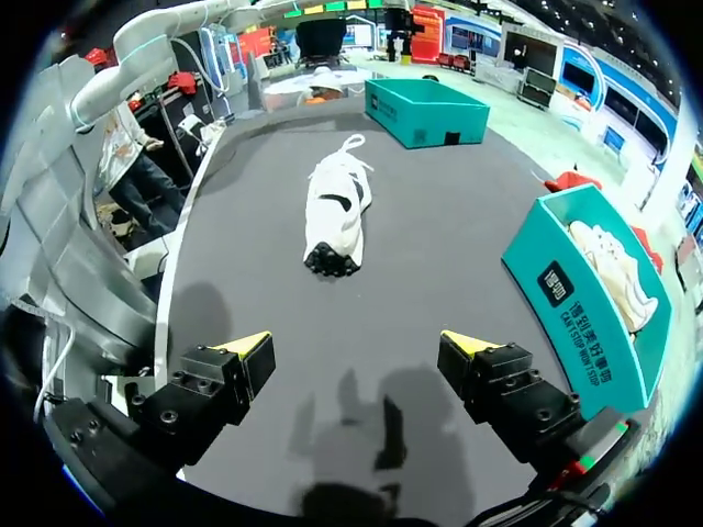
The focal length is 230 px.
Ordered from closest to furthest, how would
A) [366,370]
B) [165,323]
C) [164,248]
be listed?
1. [366,370]
2. [165,323]
3. [164,248]

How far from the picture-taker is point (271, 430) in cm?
21.9

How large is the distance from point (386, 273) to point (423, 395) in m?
0.19

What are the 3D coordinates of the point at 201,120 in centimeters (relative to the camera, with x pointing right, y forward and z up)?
(-168.4, 185.0, 147.5)

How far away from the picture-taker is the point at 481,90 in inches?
155.49

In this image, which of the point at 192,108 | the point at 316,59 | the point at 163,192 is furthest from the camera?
the point at 316,59

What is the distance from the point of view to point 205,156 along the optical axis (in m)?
0.71

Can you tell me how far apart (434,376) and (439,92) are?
951 mm

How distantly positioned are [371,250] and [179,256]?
415 millimetres

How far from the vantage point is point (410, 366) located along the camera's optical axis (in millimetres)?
270

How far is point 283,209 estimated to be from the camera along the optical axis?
0.47 meters

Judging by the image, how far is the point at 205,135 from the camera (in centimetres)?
163.2

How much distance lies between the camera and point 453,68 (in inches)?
196.86

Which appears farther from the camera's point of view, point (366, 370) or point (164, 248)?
point (164, 248)

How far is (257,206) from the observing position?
0.48 m

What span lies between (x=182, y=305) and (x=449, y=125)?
784 millimetres

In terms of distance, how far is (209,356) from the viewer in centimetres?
7.0

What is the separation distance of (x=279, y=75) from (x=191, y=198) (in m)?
7.20

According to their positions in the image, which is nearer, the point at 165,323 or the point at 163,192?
the point at 165,323

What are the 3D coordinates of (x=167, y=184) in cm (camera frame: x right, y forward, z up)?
(-138.8, 126.6, 51.1)

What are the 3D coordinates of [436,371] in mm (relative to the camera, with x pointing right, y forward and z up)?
(107, 261, -153)

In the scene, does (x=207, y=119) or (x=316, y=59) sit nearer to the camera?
(x=207, y=119)

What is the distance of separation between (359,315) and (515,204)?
0.45 metres
